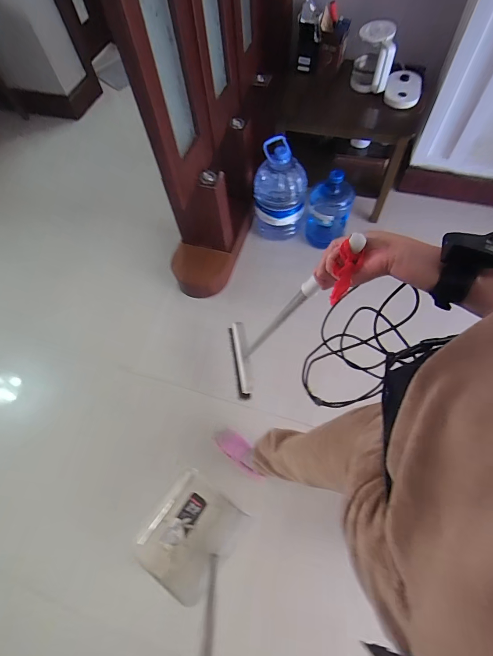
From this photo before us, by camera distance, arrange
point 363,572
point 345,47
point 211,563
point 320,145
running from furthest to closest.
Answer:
point 320,145 > point 345,47 > point 211,563 > point 363,572

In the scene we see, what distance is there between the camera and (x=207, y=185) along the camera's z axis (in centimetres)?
123.6

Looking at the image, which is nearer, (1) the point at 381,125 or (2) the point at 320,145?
(1) the point at 381,125

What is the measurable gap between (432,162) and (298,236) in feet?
2.53

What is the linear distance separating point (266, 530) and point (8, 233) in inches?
100.99

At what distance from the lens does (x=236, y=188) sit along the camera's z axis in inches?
61.37

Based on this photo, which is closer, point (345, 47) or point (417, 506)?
point (417, 506)

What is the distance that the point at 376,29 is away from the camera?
4.204 ft

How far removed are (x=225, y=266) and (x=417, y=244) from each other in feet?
4.09

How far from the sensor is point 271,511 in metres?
1.00

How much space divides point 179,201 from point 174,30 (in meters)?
0.48

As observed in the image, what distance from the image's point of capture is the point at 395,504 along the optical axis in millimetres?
315

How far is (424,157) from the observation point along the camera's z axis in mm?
1678

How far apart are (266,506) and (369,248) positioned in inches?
33.95

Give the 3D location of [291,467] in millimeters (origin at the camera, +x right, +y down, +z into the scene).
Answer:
(109, 344, 831)

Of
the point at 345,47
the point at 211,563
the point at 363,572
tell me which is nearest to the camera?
the point at 363,572

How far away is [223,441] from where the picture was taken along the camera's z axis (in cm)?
121.3

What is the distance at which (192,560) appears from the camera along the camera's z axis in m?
0.88

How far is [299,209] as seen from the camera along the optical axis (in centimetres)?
156.0

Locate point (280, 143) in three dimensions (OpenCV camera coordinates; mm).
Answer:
(142, -761, 1394)

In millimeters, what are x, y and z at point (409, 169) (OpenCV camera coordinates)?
(826, -804, 1715)

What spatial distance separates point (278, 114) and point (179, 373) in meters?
1.16

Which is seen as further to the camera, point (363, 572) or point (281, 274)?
point (281, 274)
